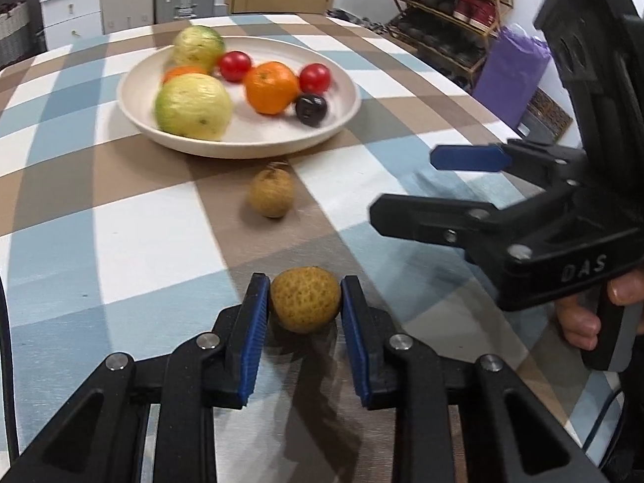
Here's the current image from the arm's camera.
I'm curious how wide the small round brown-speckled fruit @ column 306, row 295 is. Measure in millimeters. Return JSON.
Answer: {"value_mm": 26}
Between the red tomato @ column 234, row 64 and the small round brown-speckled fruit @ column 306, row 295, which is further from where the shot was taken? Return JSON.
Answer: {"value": "red tomato"}
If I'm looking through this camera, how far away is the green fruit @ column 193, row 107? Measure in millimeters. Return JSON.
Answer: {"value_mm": 159}
